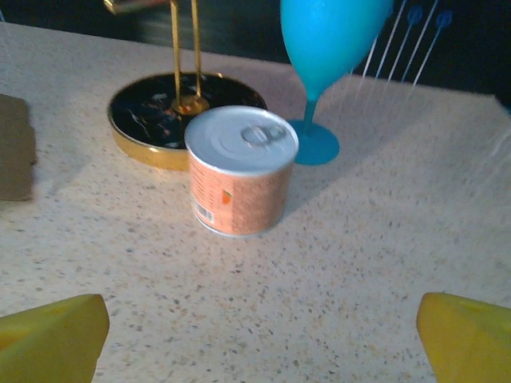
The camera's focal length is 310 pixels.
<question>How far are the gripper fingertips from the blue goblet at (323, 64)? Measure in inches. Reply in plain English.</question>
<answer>The gap between the jaw tips and the blue goblet at (323, 64) is about 7.9 inches.</answer>
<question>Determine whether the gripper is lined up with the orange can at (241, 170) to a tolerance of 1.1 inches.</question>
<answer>Yes</answer>
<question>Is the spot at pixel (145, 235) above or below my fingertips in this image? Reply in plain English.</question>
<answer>The spot at pixel (145, 235) appears above the fingertips in the image.</answer>
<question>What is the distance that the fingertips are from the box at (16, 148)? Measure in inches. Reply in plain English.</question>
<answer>The gap between the jaw tips and the box at (16, 148) is about 11.1 inches.</answer>
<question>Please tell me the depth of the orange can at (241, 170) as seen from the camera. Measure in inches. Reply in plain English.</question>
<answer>The orange can at (241, 170) appears at a camera distance of 7.3 inches.</answer>
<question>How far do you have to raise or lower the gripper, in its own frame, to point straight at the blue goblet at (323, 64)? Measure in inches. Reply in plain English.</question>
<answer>In the gripper's own frame, the vertical correction needed to align with the blue goblet at (323, 64) is 2.2 inches up.</answer>
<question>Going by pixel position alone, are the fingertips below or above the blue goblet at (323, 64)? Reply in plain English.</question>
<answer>The fingertips appear below the blue goblet at (323, 64) in the camera image.</answer>
